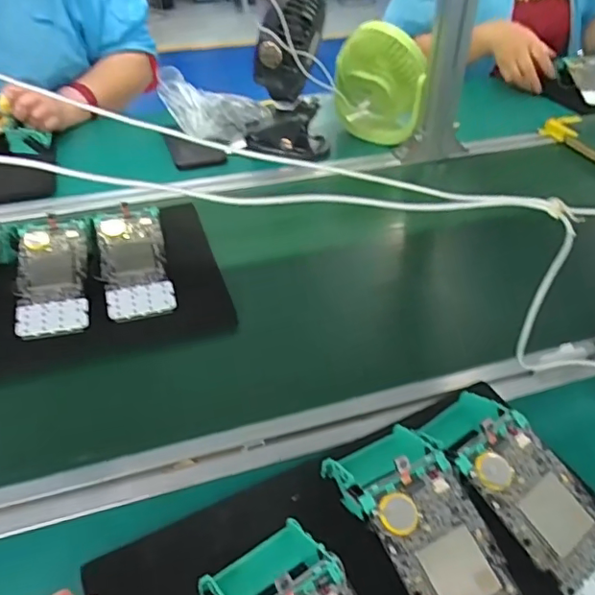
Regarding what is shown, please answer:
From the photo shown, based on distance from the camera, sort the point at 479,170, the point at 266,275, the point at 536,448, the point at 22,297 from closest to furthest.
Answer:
the point at 536,448 < the point at 22,297 < the point at 266,275 < the point at 479,170

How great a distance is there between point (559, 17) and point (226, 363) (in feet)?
4.041

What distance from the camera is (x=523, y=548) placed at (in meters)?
0.344

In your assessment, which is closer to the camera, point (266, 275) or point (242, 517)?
point (242, 517)

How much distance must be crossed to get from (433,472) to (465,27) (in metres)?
0.632

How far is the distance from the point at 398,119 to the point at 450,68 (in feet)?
0.390

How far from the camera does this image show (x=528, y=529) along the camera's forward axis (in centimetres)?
34.9

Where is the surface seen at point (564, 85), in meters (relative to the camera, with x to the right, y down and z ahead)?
(0.549, -0.435, 1.104)

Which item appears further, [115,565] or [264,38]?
[264,38]

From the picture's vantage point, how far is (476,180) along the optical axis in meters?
1.001

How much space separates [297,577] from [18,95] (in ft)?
2.779

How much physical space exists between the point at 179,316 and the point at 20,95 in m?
0.546

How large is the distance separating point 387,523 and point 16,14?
3.196ft

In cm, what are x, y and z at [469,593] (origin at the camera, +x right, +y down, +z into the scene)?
(10.3, 17.8, 32.3)

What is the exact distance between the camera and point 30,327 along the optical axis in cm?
53.3

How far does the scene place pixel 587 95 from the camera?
3.534 ft

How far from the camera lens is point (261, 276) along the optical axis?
0.719 meters

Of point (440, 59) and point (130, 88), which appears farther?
point (130, 88)

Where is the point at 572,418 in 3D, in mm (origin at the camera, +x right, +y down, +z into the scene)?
(243, 107, 475)

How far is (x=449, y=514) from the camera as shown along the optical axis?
1.138 feet

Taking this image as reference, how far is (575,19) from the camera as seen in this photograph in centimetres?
130.0

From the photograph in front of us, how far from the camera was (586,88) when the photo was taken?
3.562 feet

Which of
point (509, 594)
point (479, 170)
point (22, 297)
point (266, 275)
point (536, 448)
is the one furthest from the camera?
point (479, 170)
